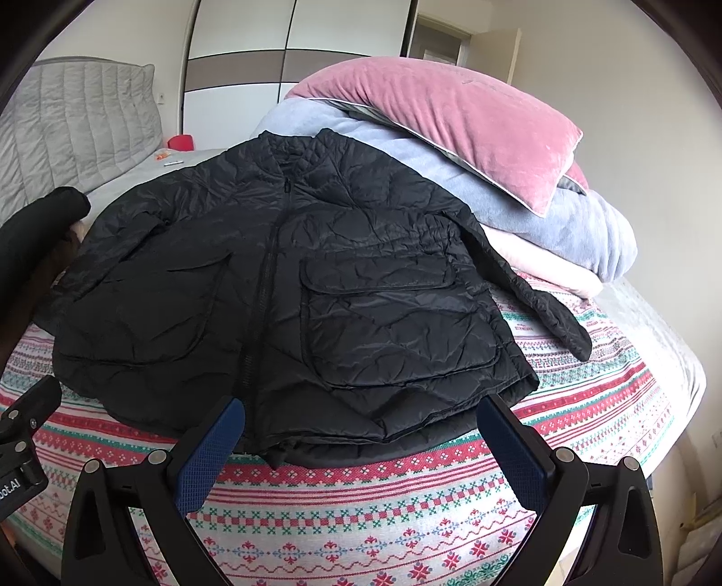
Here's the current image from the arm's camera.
closest between pixel [456, 515] and pixel [427, 451] ... pixel [456, 515]
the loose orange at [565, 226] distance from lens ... loose orange not found
